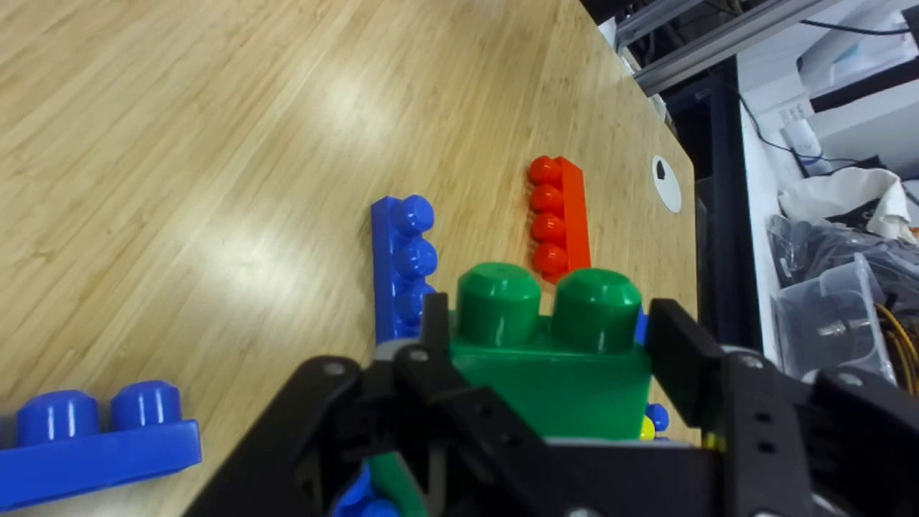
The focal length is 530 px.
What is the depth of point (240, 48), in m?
0.339
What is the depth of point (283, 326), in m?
0.305
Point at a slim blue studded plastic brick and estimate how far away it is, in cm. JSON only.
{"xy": [68, 460], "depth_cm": 18.8}
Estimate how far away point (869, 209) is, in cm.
102.0
